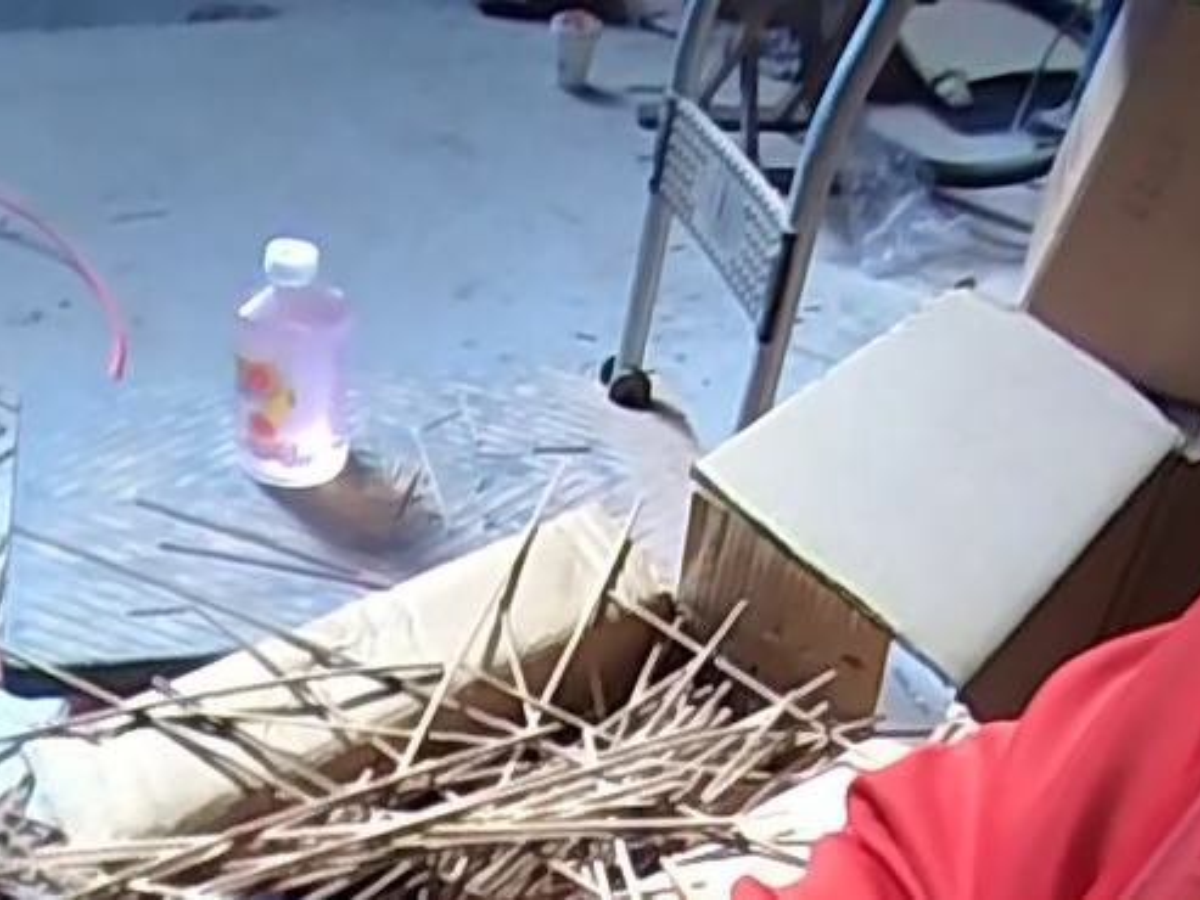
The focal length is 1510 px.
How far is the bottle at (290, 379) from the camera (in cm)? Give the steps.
Opposite edges: (292, 237), (289, 488)
Physical size ≈ 20.3 cm
Size in pixels = √((292 − 289)² + (488 − 237)²) = 251 px
Depth = focal length × physical size ÷ size in pixels = 1510 × 20.3 ÷ 251 = 122.1 cm
